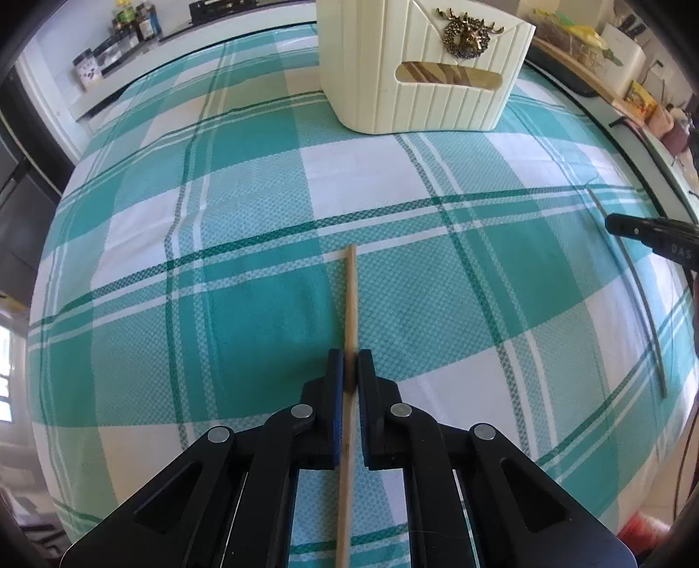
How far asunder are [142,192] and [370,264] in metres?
0.201

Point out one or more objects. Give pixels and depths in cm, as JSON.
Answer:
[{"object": "cream holder", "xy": [420, 79], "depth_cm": 14.3}]

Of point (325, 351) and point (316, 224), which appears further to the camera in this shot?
point (316, 224)

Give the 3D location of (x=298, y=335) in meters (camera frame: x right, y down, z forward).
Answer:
(-0.024, 0.023, 0.131)

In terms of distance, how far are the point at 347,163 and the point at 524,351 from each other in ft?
0.544

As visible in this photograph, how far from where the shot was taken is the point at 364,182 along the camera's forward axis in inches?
6.61

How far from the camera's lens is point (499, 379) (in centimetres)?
12.1

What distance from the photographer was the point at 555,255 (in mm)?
150

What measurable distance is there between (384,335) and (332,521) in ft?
0.329

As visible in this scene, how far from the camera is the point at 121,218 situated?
0.161 metres

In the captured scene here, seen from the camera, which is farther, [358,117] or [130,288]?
[358,117]

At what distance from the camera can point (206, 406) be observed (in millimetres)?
115

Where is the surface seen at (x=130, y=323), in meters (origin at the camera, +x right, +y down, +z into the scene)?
(-0.137, 0.022, 0.129)

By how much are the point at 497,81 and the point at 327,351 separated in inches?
9.42

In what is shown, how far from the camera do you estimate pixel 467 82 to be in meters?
0.146

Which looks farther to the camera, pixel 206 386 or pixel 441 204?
pixel 441 204

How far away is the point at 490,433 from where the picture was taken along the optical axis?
65 mm

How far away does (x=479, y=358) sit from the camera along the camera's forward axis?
0.126 metres
